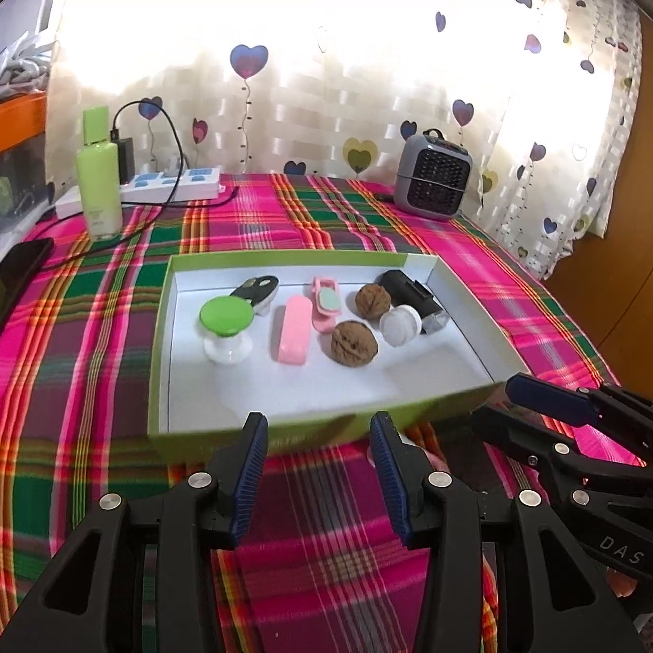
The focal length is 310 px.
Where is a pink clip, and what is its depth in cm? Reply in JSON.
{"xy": [325, 302], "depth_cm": 21.4}
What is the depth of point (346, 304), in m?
0.25
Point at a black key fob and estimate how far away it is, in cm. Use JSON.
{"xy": [258, 290], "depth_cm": 21.3}
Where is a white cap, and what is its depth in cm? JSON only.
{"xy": [400, 325], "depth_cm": 21.6}
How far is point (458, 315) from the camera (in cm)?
25.7
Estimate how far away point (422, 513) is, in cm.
6.8
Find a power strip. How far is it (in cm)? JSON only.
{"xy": [166, 183], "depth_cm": 33.9}
